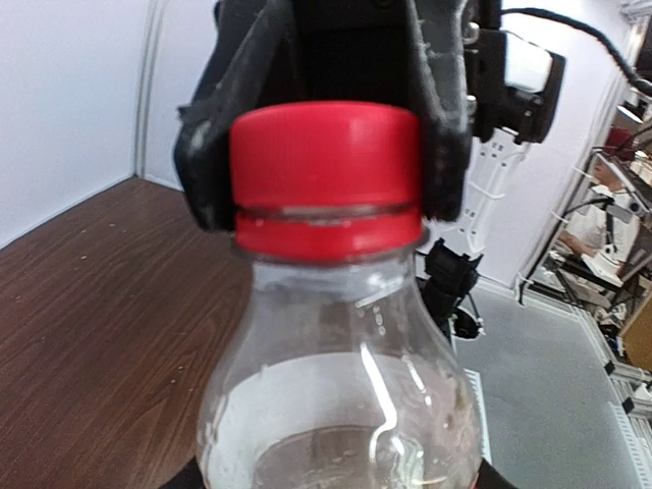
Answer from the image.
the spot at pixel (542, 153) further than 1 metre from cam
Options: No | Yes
No
